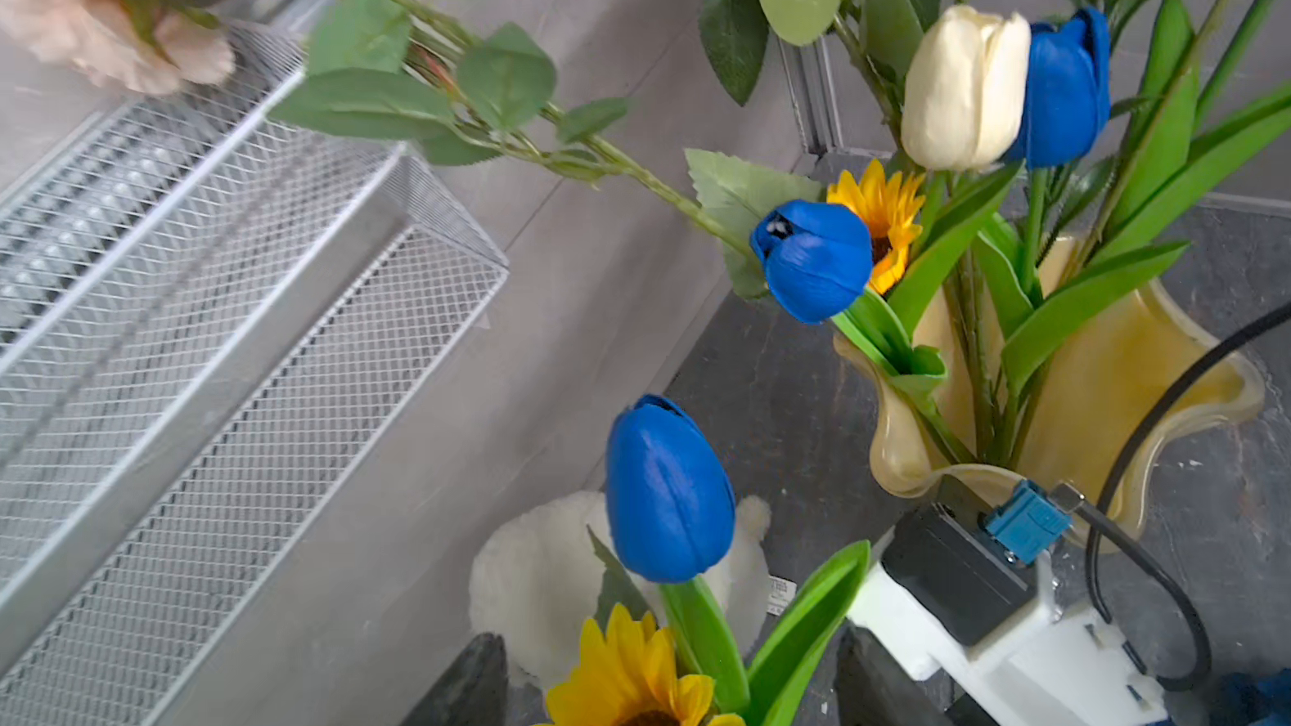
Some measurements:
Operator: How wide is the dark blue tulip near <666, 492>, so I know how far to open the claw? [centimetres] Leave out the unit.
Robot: 2.9
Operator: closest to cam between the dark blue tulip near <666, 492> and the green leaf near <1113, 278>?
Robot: dark blue tulip
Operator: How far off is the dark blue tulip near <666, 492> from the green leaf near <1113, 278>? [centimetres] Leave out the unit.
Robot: 19.2
